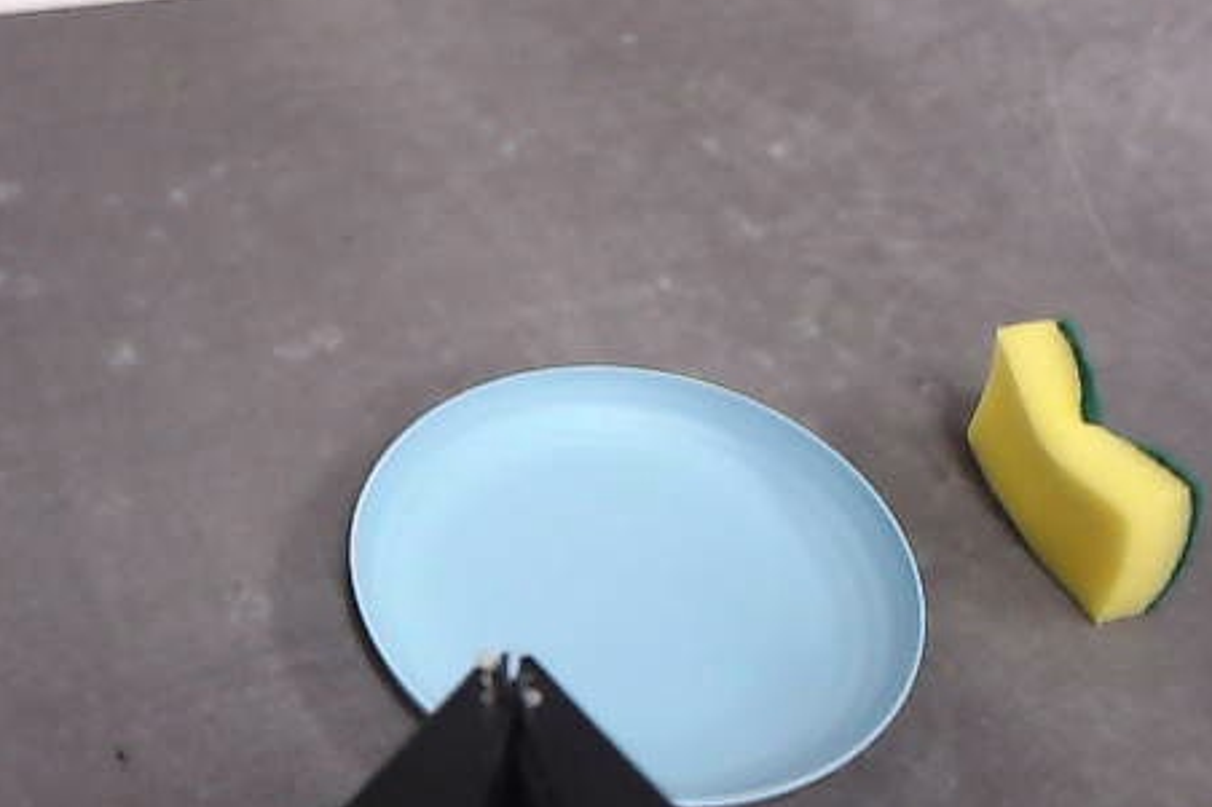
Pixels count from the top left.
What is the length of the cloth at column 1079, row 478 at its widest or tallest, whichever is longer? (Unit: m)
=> 0.105 m
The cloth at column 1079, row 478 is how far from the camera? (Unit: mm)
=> 436 mm
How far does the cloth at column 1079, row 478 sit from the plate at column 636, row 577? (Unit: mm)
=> 161 mm
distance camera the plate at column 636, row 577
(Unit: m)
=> 0.446 m
